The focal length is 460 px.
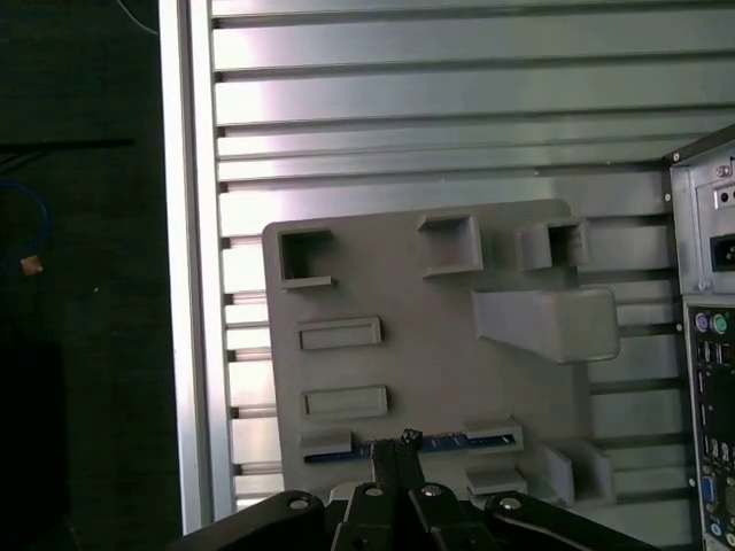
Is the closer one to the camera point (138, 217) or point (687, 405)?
point (687, 405)

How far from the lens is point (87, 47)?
118.4 cm

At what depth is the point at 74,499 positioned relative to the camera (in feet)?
3.674

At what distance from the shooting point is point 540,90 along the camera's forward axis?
328 millimetres

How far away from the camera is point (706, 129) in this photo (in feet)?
1.088

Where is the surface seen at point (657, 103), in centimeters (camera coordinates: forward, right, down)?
(33.0, 21.4, -13.1)

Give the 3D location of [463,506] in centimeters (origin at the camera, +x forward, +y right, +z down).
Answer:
(11.6, 2.5, 5.8)

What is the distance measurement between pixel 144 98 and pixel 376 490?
51.95 inches

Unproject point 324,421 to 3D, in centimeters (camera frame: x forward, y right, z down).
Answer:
(30.9, -2.8, 9.5)

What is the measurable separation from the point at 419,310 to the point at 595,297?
0.148 meters

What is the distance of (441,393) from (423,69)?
0.234 meters

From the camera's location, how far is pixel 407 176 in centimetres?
32.5

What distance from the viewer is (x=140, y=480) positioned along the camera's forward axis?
1.122m

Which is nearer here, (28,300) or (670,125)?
(670,125)

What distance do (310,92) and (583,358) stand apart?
0.255 metres

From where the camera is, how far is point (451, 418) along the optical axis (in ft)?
1.027

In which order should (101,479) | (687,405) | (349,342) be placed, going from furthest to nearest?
(101,479)
(687,405)
(349,342)

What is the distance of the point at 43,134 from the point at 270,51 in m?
1.166

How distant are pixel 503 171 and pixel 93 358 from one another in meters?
1.155

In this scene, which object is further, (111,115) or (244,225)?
(111,115)

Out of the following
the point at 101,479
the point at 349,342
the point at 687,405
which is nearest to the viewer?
the point at 349,342

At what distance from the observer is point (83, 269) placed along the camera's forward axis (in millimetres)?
1144

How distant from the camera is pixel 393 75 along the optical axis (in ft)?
1.070
